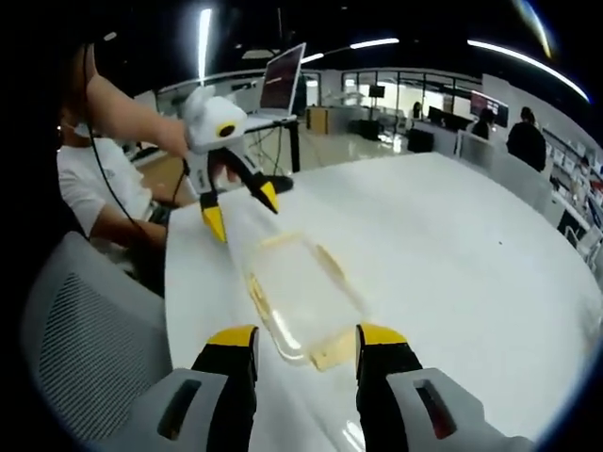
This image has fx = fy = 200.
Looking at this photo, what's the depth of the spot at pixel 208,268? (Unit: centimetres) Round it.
~27 centimetres
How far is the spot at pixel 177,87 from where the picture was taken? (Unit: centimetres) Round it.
~343 centimetres
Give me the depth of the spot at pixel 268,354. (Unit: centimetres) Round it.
~18 centimetres
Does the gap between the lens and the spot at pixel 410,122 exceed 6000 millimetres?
nope
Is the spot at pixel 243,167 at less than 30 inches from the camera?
yep
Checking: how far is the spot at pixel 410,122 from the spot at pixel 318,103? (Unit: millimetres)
~2509 millimetres
